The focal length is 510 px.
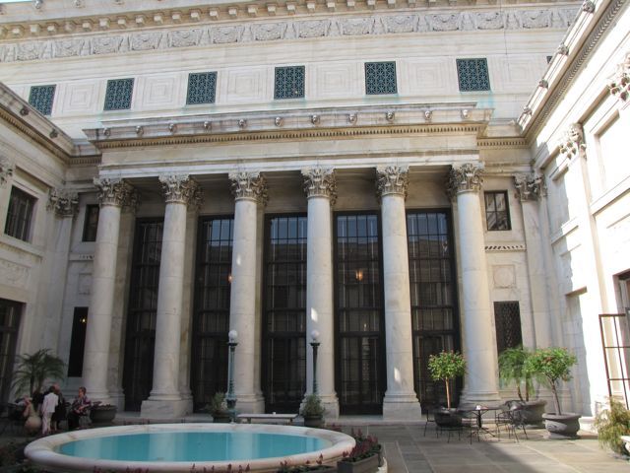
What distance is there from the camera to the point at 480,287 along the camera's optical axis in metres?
20.0

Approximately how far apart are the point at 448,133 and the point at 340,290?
27.3 feet

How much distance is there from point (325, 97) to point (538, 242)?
39.4ft

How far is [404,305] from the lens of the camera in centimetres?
2006

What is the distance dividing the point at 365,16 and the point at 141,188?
14366 millimetres

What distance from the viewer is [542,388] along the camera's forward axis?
2062 cm

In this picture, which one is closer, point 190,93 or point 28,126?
point 28,126

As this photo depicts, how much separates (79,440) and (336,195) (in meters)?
14.5

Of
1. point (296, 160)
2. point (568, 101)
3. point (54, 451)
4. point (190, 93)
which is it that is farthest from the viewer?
point (190, 93)

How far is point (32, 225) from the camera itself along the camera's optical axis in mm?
23453

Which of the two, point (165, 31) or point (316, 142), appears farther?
point (165, 31)

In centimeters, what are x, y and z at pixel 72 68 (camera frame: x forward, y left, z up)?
(2761, 1308, 905)

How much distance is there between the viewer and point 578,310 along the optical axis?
63.9ft

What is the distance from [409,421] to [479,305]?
513cm

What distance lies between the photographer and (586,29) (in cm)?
1614

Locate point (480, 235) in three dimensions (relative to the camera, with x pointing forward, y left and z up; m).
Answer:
(20.72, -6.71, 0.06)

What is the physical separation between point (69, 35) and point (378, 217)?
65.1 feet

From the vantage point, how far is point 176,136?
22531 millimetres

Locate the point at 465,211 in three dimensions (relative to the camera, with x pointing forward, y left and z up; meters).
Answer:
(21.05, -6.17, 1.03)

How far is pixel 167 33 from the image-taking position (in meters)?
27.5

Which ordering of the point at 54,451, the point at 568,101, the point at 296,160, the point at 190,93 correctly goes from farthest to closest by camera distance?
1. the point at 190,93
2. the point at 296,160
3. the point at 568,101
4. the point at 54,451

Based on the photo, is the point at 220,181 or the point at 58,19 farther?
the point at 58,19

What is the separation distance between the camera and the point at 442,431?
56.1 feet
